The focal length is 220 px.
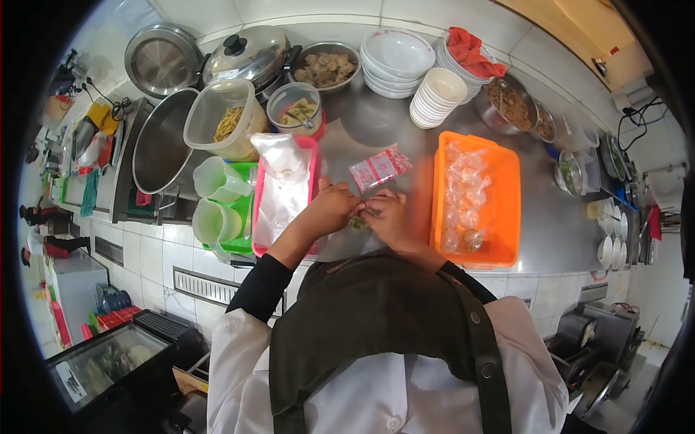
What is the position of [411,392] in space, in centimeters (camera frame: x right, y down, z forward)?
(4.3, 13.6, 14.2)

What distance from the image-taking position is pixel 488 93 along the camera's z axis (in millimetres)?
480

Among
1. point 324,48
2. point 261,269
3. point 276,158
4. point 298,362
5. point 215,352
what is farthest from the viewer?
point 324,48

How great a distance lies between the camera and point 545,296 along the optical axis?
156.5 centimetres

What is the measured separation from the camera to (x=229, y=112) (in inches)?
17.68

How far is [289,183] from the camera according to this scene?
0.498m

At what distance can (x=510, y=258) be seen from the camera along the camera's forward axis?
0.460 metres

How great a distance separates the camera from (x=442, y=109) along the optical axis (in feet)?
1.395

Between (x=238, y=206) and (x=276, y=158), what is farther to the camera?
(x=238, y=206)

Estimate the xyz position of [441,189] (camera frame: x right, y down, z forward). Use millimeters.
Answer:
(173, -80, 443)

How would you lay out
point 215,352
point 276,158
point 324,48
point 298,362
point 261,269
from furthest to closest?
point 324,48 > point 276,158 > point 261,269 > point 215,352 > point 298,362

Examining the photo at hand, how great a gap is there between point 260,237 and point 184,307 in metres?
1.740

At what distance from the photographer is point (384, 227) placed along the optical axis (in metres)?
0.401

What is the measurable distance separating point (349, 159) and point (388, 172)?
0.329ft

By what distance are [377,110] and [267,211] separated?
0.432 meters

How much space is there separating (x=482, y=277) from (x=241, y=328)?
1.540m

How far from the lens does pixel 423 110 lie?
46.7cm

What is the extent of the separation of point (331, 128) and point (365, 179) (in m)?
0.170

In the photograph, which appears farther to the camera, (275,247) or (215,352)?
(275,247)

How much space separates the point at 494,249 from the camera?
52.6 cm

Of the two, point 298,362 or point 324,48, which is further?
point 324,48

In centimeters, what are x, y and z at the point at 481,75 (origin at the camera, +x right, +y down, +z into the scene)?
(27.9, -35.0, 36.3)

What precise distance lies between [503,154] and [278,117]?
0.600m
